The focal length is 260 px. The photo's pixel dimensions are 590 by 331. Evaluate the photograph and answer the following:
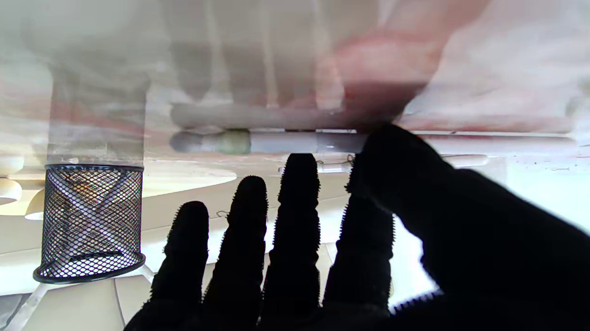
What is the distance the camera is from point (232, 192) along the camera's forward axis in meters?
0.502

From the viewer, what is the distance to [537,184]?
0.656 m

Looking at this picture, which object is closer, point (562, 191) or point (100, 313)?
point (100, 313)

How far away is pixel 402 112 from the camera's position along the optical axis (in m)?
0.076

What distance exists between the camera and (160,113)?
0.073 meters

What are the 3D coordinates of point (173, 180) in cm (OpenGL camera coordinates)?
(-22.1, -2.7, -46.4)

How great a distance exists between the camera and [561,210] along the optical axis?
64.6cm

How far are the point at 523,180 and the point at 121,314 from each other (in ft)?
3.017

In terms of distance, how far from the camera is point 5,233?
434mm

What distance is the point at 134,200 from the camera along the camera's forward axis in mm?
257

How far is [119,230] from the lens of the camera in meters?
0.239

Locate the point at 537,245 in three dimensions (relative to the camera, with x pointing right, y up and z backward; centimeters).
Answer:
(4.4, -1.4, -4.8)

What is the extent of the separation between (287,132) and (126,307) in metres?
0.527

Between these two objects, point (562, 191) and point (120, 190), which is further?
point (562, 191)

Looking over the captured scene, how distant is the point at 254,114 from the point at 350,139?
3.8cm

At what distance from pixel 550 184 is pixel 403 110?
84.1cm

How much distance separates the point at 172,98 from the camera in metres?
0.060

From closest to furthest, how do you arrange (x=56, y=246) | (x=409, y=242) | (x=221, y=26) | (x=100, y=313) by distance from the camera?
(x=221, y=26)
(x=56, y=246)
(x=100, y=313)
(x=409, y=242)

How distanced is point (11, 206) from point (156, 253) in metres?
0.288

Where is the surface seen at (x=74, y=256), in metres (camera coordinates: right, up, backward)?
(-0.192, -0.079, -0.217)

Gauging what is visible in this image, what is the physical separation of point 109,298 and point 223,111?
21.51 inches

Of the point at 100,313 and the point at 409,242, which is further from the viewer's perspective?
the point at 409,242

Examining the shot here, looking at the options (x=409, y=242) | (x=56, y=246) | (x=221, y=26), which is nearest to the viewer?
(x=221, y=26)
